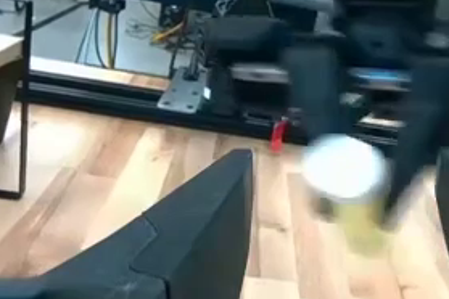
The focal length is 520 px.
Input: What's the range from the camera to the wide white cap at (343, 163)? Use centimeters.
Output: 20.5 centimeters
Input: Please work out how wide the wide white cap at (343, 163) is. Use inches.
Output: 1.3 inches
